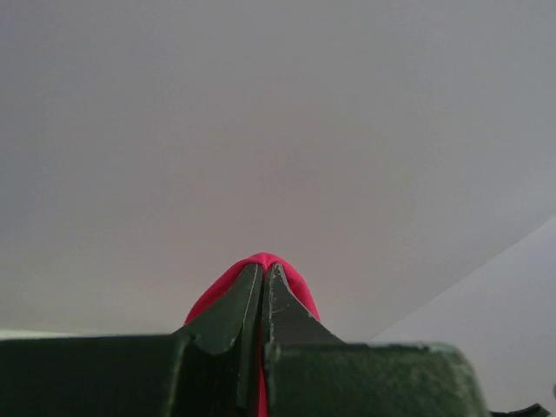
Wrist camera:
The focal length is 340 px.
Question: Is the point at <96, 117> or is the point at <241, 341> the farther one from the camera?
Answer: The point at <96, 117>.

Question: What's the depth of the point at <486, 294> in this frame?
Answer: 81.2 centimeters.

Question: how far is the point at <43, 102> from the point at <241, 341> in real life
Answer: 33.9 centimeters.

